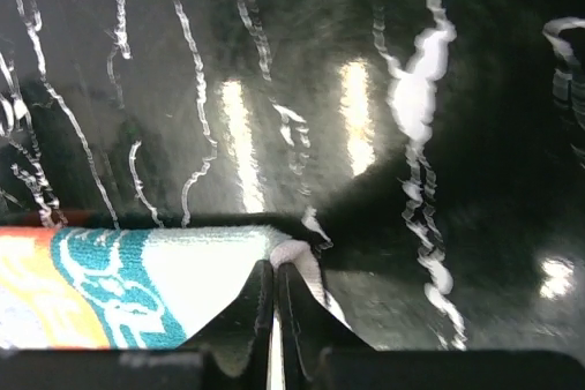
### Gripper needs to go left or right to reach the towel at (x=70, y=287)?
Left.

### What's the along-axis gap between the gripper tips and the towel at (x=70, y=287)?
3.0 cm.

